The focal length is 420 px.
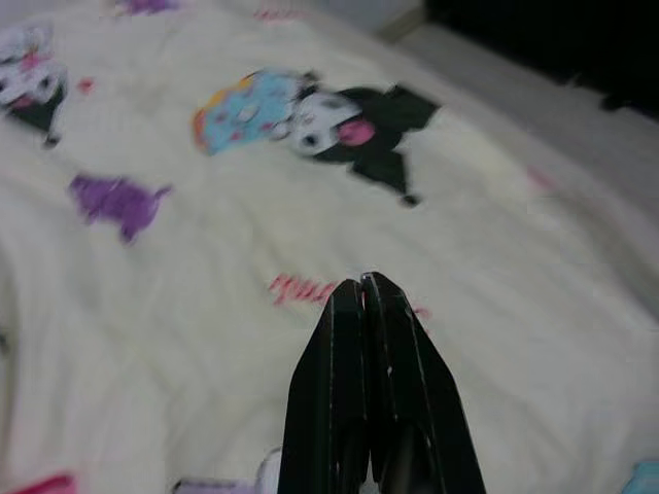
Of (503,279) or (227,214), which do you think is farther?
(227,214)

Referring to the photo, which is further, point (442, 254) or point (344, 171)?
point (344, 171)

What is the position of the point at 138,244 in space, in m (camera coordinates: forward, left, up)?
(0.411, 0.195, 0.007)

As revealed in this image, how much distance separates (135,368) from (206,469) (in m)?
0.101

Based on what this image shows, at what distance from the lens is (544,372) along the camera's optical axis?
1.126 ft

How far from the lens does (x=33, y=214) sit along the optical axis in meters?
0.429

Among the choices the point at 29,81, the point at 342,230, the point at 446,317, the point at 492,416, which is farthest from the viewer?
the point at 29,81

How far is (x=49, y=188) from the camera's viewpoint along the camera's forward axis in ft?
1.481

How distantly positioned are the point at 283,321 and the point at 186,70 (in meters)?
0.379

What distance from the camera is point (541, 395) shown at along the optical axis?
0.337 metres

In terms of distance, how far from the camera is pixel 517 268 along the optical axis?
381 millimetres

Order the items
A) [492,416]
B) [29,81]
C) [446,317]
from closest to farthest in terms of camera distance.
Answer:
[492,416], [446,317], [29,81]

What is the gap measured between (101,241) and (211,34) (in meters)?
0.330

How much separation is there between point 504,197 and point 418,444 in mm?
388

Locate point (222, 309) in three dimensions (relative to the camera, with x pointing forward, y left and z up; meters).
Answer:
(0.365, 0.099, -0.050)

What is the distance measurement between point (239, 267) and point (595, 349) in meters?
0.314

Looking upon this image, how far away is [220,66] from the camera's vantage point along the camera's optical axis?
537mm

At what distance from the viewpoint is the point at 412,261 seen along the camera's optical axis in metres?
0.391

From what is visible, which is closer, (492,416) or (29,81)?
(492,416)

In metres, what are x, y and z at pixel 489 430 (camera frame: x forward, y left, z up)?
(0.324, -0.117, -0.138)

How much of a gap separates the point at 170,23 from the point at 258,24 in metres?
0.126

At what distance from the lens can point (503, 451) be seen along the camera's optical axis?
0.320 meters

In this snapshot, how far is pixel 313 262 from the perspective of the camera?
1.292ft
